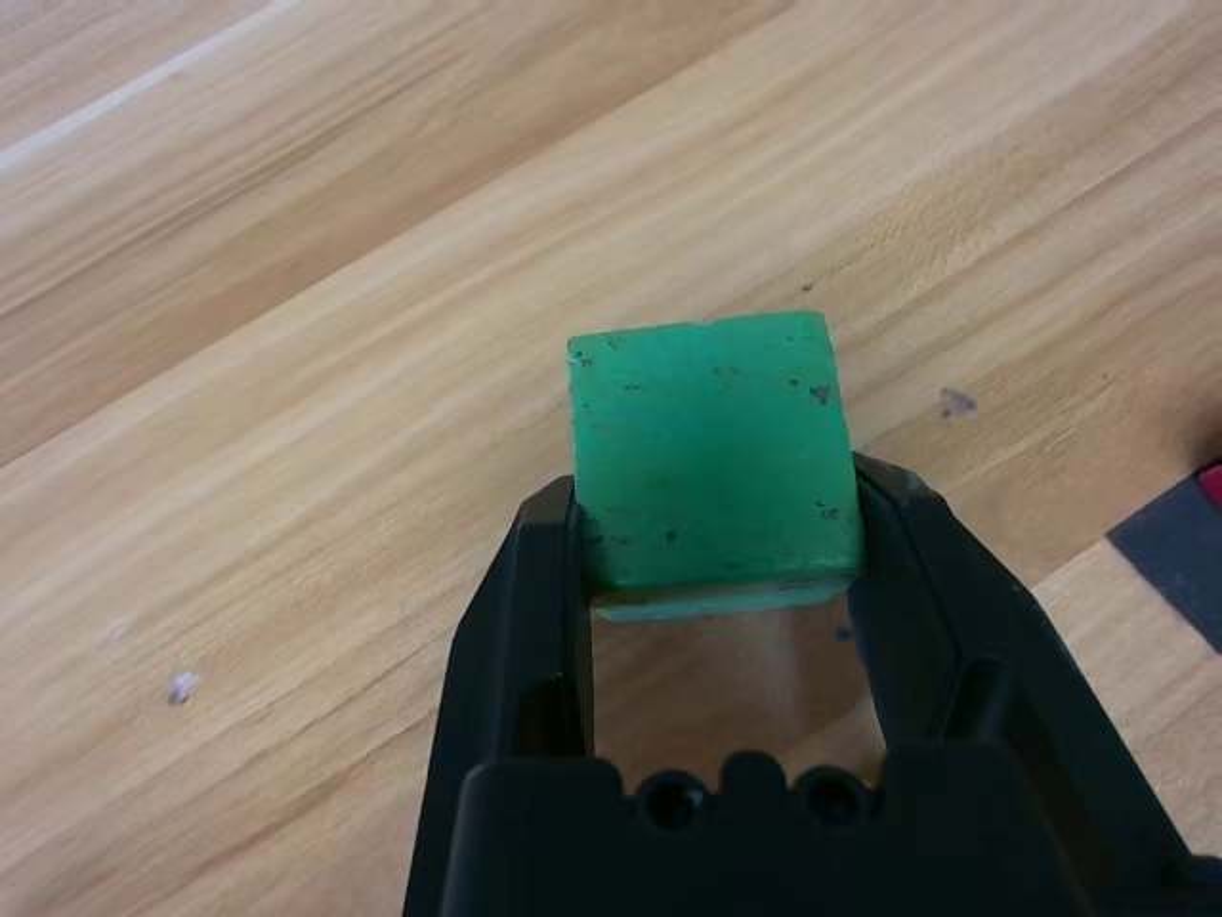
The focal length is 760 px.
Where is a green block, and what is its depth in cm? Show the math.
Pixel: (711, 461)
Opposite edges: (576, 483), (851, 452)
Apparent size = √((851 - 576)² + (483 - 452)²) = 277 px
Physical size ≈ 3.9 cm
Depth = focal length · physical size / apparent size = 760 · 3.9 / 277 = 10.7 cm
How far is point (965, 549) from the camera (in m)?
0.092
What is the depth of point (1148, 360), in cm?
14.5
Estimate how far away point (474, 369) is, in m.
0.160
